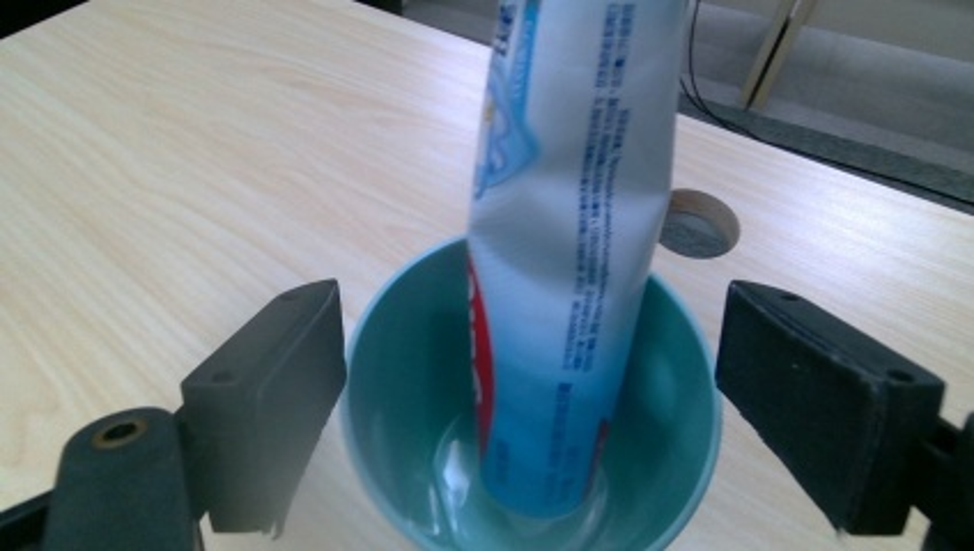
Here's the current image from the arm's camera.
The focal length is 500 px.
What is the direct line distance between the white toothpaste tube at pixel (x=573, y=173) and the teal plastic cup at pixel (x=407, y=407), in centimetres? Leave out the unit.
9.1

